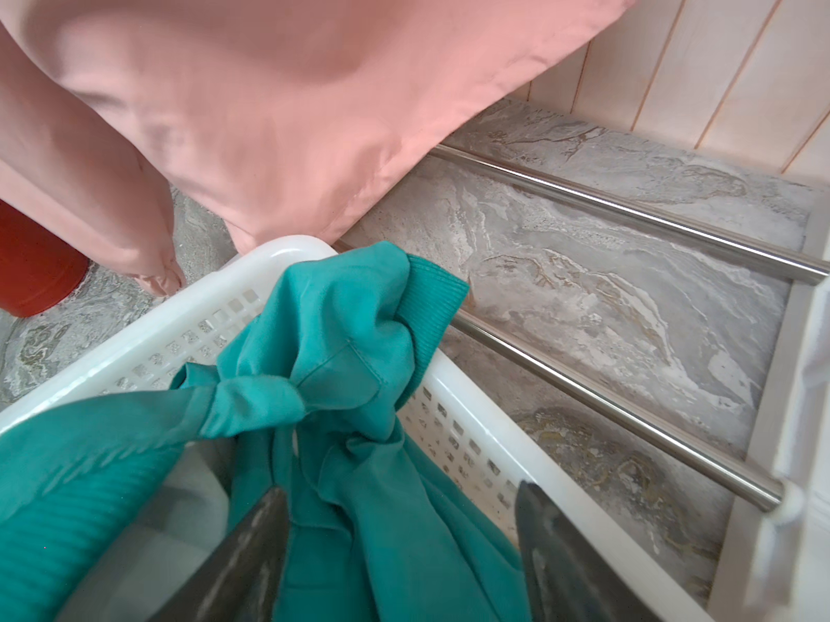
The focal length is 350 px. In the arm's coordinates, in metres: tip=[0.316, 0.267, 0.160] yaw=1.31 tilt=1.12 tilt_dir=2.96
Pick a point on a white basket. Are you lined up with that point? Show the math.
White basket: at (272, 254)
Where the gripper would land if it went straight down: (422, 523)
Offset right in the picture ≈ -0.091 m
Offset up in the picture ≈ 0.136 m
Picture right, in the arm's axes = (cos(yaw), sin(yaw)) = (cos(1.31), sin(1.31)) = (0.258, 0.966)
Picture up, in the arm's axes = (-sin(yaw), cos(yaw)) = (-0.966, 0.258)
Move = offset right × picture right + offset up × picture up = -0.091 × (0.258, 0.966) + 0.136 × (-0.966, 0.258) = (-0.155, -0.053) m
Goal = tip + move = (0.316, 0.267) + (-0.155, -0.053) = (0.161, 0.214) m
Length of the move = √((-0.155)² + (-0.053)²) = 0.164 m
Lined up (within 0.02 m)? 0.164 ≥ 0.02, so no
